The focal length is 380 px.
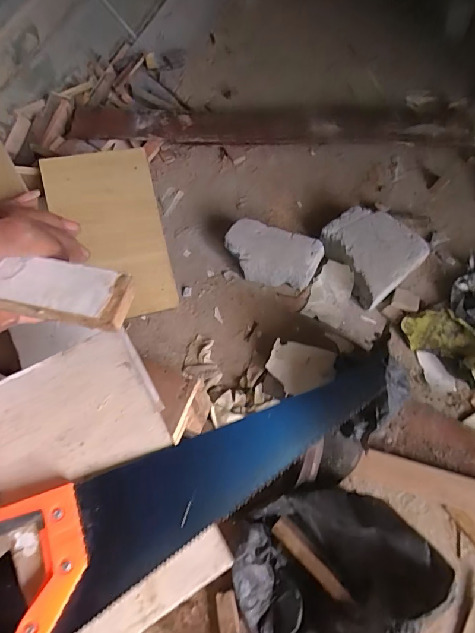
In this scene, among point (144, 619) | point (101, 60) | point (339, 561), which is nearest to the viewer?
point (144, 619)

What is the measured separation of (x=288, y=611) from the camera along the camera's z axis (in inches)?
22.78

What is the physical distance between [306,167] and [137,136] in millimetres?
455

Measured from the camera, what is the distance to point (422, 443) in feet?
2.23

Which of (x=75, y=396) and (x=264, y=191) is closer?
(x=75, y=396)

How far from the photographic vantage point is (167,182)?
1059 mm

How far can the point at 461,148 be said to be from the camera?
3.294 feet

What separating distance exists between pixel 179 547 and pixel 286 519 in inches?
14.04

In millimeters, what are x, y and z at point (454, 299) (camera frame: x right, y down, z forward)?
(462, -36, 803)

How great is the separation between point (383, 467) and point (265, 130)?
85.4 cm

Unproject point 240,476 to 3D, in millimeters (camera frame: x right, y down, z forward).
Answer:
(3, 144, 345)

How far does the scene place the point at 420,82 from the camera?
1.40 metres

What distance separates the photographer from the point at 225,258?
0.89m

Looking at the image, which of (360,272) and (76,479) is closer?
(76,479)

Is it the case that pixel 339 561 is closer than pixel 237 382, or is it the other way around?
pixel 339 561

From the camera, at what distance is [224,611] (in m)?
0.59

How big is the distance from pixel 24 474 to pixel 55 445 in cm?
3.3

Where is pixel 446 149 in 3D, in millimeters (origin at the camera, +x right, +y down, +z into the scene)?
(561, -446, 1010)

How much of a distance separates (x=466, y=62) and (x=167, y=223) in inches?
52.30

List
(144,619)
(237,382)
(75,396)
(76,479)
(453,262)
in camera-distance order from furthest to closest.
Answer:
(453,262)
(237,382)
(75,396)
(76,479)
(144,619)

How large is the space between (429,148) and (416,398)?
2.255ft

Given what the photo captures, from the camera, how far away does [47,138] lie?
1097 millimetres

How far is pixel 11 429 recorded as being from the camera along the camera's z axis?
1.197 ft
